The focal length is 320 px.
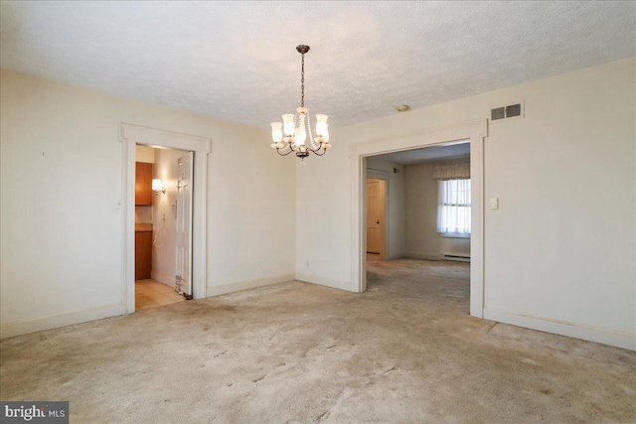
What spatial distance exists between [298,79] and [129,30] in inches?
60.4

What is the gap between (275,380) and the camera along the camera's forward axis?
2.39m

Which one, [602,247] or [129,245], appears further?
[129,245]

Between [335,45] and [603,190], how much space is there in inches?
113

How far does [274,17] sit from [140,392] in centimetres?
279

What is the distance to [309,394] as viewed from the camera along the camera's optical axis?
7.26 feet

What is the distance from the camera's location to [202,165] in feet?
15.3

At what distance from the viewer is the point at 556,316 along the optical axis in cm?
332

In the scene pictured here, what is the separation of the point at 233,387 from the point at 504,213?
3.29 m

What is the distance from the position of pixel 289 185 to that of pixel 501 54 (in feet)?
12.5

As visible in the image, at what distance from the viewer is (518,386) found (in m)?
2.31

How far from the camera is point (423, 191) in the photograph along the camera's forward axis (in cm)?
894

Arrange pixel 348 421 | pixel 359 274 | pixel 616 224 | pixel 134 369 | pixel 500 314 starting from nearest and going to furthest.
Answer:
pixel 348 421 < pixel 134 369 < pixel 616 224 < pixel 500 314 < pixel 359 274

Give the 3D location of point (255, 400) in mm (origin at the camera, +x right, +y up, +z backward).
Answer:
(-413, -1255, -2139)

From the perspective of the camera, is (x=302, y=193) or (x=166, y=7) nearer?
(x=166, y=7)

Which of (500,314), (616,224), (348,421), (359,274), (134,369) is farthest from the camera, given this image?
(359,274)

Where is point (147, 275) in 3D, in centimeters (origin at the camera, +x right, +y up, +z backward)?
(-319, -119, -603)

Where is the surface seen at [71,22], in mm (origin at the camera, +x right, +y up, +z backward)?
(-1817, 1397, -2367)

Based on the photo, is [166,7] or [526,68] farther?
[526,68]

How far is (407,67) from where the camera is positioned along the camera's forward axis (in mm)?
3090

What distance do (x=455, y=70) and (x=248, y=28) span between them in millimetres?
2031

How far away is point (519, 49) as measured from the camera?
276 centimetres

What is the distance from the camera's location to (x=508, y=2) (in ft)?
7.05
